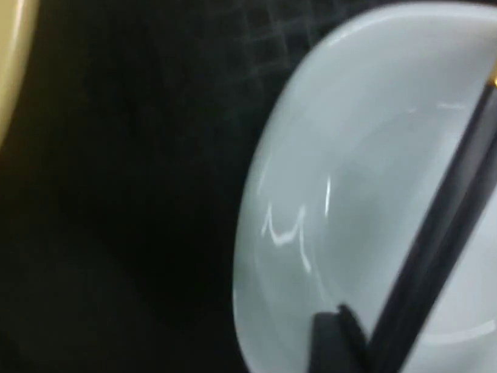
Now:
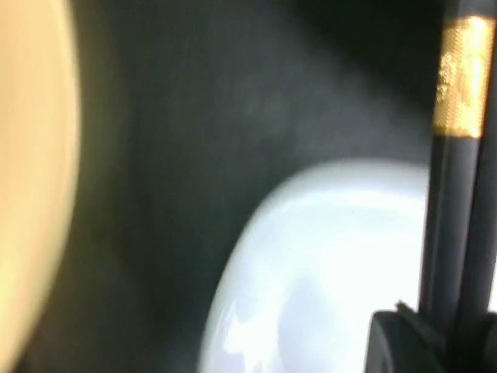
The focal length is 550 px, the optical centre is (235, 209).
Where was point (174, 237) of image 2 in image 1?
[187, 126]
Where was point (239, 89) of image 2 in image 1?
out of view
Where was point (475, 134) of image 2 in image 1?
moved
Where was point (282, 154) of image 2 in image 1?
[330, 13]
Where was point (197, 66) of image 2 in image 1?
out of view
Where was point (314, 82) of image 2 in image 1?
out of view
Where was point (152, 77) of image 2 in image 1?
out of view
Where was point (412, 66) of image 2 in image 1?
out of view
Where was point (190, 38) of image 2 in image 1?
out of view
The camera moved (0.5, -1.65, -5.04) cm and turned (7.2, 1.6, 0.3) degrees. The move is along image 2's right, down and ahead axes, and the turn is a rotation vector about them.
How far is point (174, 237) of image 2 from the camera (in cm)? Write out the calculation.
In image 1: (187, 126)
Lens distortion: small
Corrected for the turn = (187, 126) rotated by (-7.2, -1.6, -0.3) degrees = (172, 196)
Shift in y = 196 - 237 = -41 px
Pixels from centre = 196 - 209 = -13 px
Depth = (focal length × move down - pixels from centre × move ahead) / shift = (550 × (-1.65) - (-13) × (-5.04)) / (-41) = (-907.5 - 65.52) / (-41) = -973.02 / (-41) = 23.7 cm
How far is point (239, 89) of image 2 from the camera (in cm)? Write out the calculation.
In image 1: out of view, so can't triangulate
Estimated depth ≈ 23.3 cm
